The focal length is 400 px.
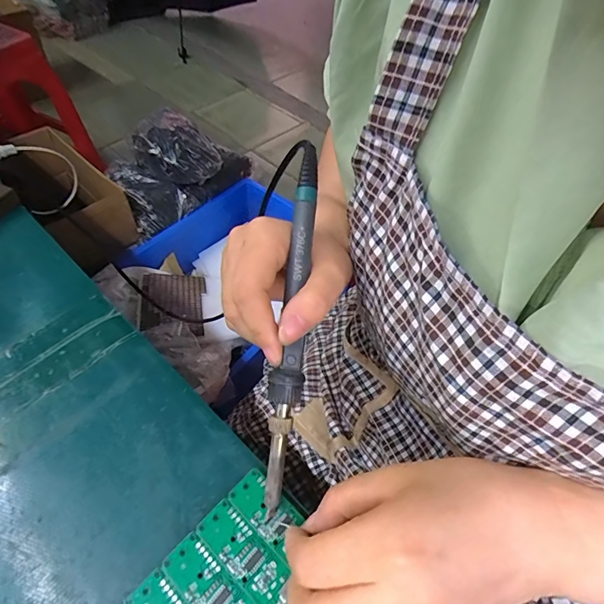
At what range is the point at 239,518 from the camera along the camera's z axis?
216 mm

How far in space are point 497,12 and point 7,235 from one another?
1.181 feet

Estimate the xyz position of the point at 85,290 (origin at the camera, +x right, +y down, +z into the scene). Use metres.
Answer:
(-0.164, -0.009, 0.304)

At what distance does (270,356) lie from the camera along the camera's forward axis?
0.21 meters

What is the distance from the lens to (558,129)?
0.447ft

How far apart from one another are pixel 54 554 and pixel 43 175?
55.2 cm

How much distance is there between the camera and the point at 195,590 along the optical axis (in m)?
0.20

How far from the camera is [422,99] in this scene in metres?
0.19

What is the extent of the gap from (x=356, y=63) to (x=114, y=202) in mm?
835

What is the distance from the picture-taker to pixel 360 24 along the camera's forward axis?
22.0cm

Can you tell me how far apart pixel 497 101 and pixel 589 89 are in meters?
0.04

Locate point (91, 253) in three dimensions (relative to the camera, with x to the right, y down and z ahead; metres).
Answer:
(-0.490, -0.112, 0.937)

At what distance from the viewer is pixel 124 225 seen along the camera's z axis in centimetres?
97.9

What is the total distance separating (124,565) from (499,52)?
0.975 feet

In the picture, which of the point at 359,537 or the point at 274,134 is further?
the point at 274,134

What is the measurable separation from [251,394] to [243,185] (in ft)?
2.60

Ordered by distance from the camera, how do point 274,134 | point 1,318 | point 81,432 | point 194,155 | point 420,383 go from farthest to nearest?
point 274,134, point 194,155, point 1,318, point 81,432, point 420,383

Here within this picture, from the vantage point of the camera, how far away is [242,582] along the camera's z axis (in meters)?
0.20

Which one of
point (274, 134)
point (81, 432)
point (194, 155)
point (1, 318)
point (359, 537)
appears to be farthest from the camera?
point (274, 134)

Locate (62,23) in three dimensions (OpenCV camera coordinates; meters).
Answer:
(-1.232, -1.432, 2.069)

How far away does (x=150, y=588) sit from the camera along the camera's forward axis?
0.642 feet

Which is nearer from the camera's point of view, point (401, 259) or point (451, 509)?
point (451, 509)

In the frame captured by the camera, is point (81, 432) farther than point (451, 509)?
Yes
